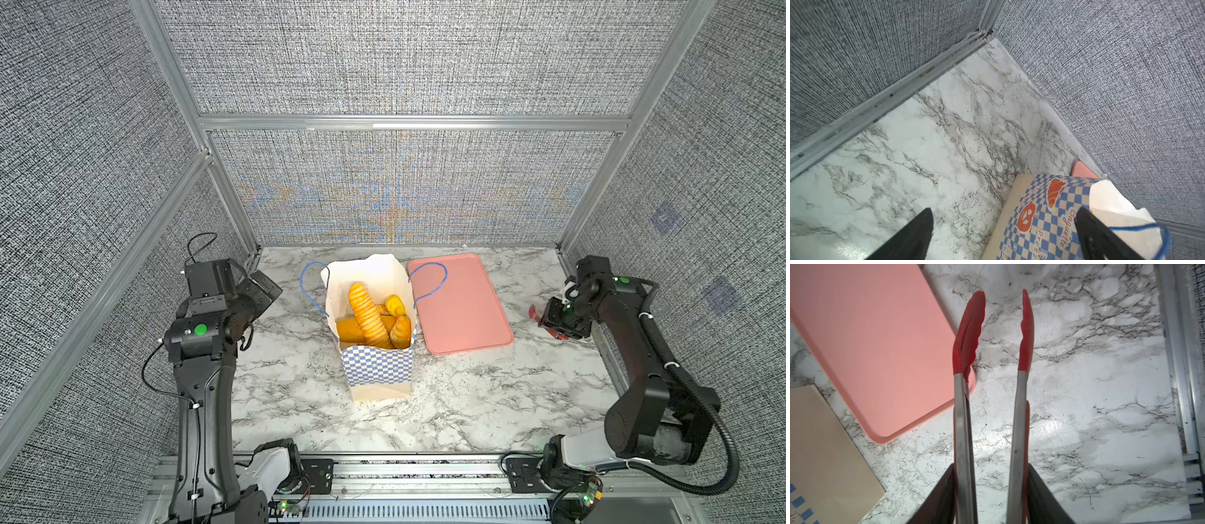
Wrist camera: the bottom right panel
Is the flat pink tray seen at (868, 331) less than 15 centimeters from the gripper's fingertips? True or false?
False
